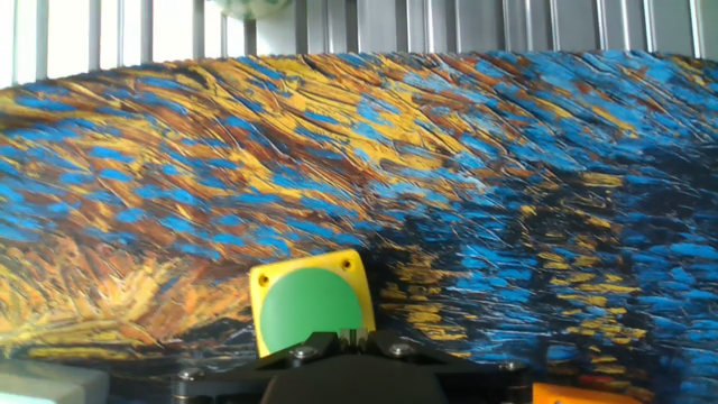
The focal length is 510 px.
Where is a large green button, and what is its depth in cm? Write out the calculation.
Pixel: (310, 303)
Opposite edges: (260, 318), (353, 292)
Apparent span = √((353 − 260)² + (318 − 292)²) = 97 px
Physical span ≈ 5.6 cm
Depth = focal length × physical span / apparent span = 510 × 5.6 / 97 = 29.4 cm
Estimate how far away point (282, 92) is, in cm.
39.4
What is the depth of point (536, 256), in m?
0.391
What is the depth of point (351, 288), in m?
0.299
